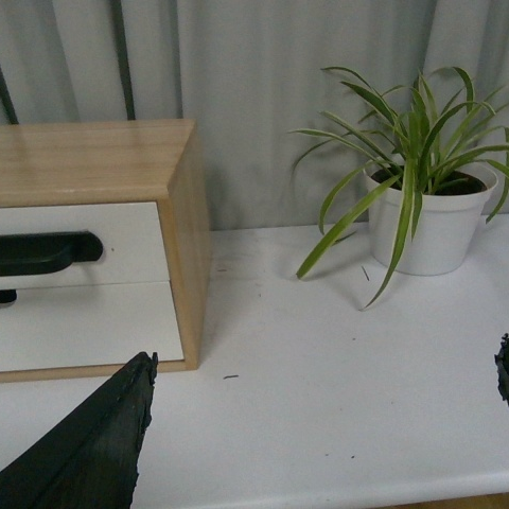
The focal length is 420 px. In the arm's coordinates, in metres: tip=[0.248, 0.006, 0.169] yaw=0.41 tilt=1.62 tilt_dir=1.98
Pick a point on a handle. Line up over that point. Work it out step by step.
Handle: at (15, 256)
Where the gripper would land: below the picture
Offset right in the picture ≈ -0.224 m
Offset up in the picture ≈ 0.226 m
Picture right, in the arm's axes = (cos(yaw), sin(yaw)) = (cos(0.41), sin(0.41)) = (0.917, 0.399)
Picture up, in the arm's axes = (-sin(yaw), cos(yaw)) = (-0.399, 0.917)
Move = offset right × picture right + offset up × picture up = -0.224 × (0.917, 0.399) + 0.226 × (-0.399, 0.917) = (-0.296, 0.118) m
New position = tip + move = (0.248, 0.006) + (-0.296, 0.118) = (-0.048, 0.124) m
Distance to move = √((-0.296)² + 0.118²) = 0.319 m
Lined up before moving (within 0.02 m)? 0.319 ≥ 0.02, so no
